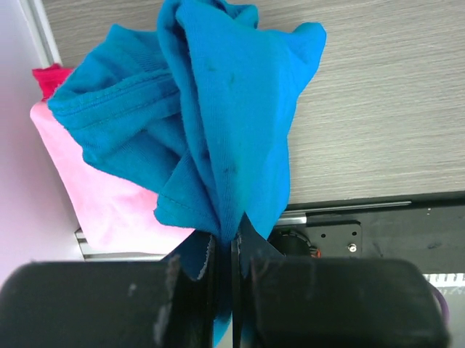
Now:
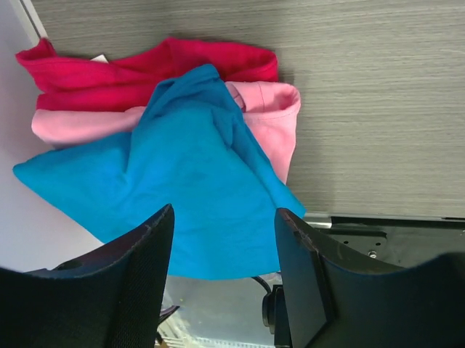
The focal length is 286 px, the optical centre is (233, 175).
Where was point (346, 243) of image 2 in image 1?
[323, 236]
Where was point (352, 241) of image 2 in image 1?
[329, 233]
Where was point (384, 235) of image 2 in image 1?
[358, 223]
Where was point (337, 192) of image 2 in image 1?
[303, 178]
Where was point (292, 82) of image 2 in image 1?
hidden
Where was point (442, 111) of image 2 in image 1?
[366, 86]
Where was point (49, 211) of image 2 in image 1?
[34, 212]
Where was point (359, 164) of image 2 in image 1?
[315, 144]
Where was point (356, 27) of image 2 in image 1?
[285, 26]
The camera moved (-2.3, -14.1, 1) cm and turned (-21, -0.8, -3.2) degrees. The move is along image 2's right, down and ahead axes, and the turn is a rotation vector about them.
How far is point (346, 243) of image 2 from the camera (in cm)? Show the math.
Same point in image 1: (323, 236)
Lens distortion: small
Corrected for the turn = (323, 236) rotated by (21, 0.8, 3.2) degrees = (326, 135)
Parallax in y = 135 − 243 = -108 px
Pixels from centre = 135 − 175 = -40 px
Depth = (focal length × move down − pixels from centre × move ahead) / parallax = (286 × (-14.1) − (-40) × 1) / (-108) = (-4032.6 − (-40)) / (-108) = -3992.6 / (-108) = 37.0 cm
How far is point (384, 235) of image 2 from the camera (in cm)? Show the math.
Same point in image 1: (358, 223)
Lens distortion: small
Corrected for the turn = (358, 223) rotated by (21, 0.8, 3.2) degrees = (363, 124)
Parallax in y = 124 − 235 = -111 px
Pixels from centre = 124 − 175 = -51 px
Depth = (focal length × move down − pixels from centre × move ahead) / parallax = (286 × (-14.1) − (-51) × 1) / (-111) = (-4032.6 − (-51)) / (-111) = -3981.6 / (-111) = 35.9 cm
